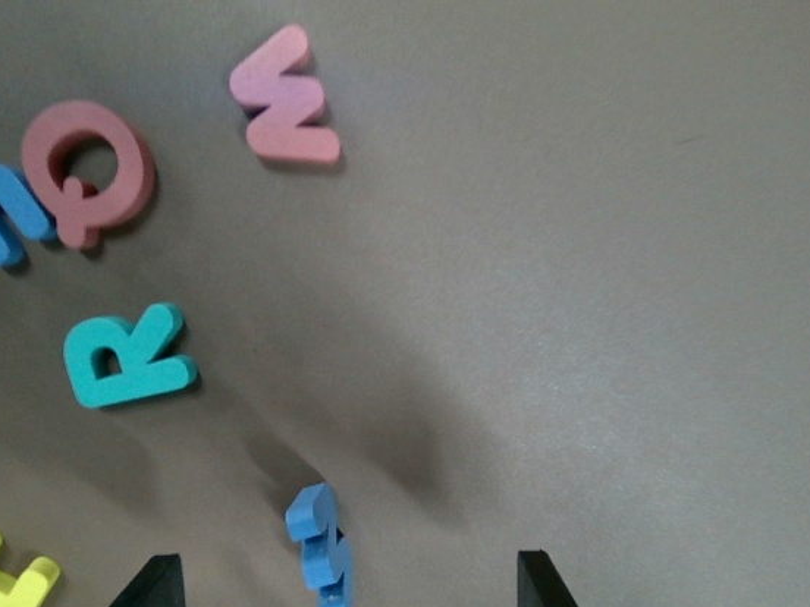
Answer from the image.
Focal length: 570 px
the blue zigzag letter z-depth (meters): 0.15
